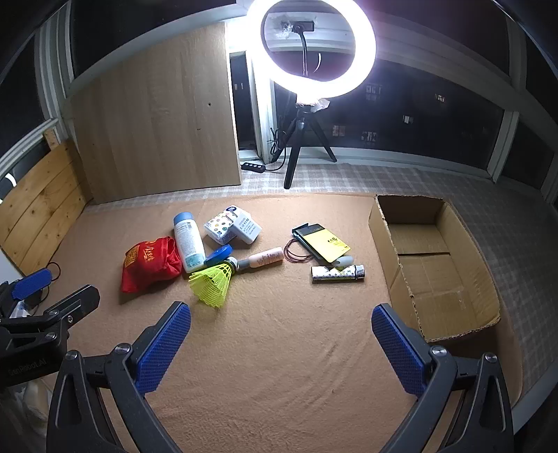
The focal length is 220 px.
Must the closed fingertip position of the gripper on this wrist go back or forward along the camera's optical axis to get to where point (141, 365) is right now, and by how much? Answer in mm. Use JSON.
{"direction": "back", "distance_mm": 72}

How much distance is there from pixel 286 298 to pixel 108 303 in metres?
0.326

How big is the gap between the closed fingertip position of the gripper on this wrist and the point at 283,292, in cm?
17.6

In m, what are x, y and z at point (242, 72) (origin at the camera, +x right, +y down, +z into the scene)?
(-0.091, -0.420, 0.404)

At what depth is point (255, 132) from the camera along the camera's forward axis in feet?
1.682

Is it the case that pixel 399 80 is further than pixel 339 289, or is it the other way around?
pixel 399 80

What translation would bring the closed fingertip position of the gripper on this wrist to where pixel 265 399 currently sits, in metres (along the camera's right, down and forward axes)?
(-0.018, 0.148, 0.075)

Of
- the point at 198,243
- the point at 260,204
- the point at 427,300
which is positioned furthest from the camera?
the point at 260,204

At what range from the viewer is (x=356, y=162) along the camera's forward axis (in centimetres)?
55.0

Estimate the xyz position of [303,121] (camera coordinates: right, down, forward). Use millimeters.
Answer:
(53, -267, 422)

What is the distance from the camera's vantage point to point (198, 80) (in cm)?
34.2

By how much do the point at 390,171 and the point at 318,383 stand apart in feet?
1.789

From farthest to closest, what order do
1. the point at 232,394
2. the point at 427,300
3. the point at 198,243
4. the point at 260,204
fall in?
1. the point at 260,204
2. the point at 198,243
3. the point at 427,300
4. the point at 232,394

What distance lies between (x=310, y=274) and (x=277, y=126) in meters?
0.382

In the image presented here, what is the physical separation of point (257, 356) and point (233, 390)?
2.21 inches

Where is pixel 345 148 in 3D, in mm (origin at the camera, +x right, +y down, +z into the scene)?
(192, -274, 566)

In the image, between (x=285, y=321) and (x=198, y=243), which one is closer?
(x=285, y=321)

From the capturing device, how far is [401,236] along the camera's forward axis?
348 millimetres

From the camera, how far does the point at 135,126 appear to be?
1.297ft

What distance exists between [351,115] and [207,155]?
0.430 metres

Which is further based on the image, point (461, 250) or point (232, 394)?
point (461, 250)

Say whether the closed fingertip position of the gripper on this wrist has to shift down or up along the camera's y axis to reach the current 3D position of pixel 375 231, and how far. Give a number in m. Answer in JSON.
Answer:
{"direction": "up", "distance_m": 0.054}

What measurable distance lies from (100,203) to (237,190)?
0.501 metres

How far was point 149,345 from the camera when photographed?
68mm

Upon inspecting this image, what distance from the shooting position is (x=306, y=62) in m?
0.312

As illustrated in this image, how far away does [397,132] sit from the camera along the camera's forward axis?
580 millimetres

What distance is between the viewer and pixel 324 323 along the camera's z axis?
266mm
